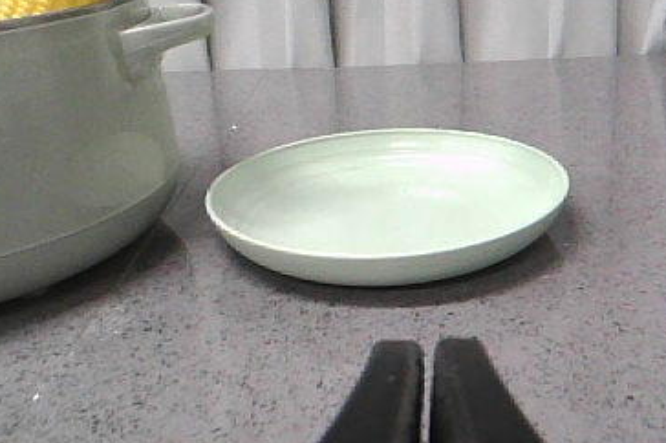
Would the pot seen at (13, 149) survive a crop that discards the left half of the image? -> No.
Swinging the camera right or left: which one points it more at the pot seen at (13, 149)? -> Left.
